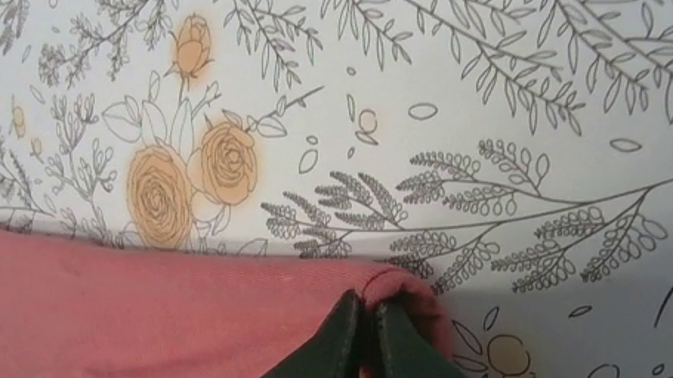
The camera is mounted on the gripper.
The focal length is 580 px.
Input: How far must the jaws travel forward to reach the level of the rose-red cloth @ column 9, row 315 in cm?
Output: 7.4
Input: Need the left-right offset of the rose-red cloth wrt the fingertips. In cm, please.
Output: left: 18.7
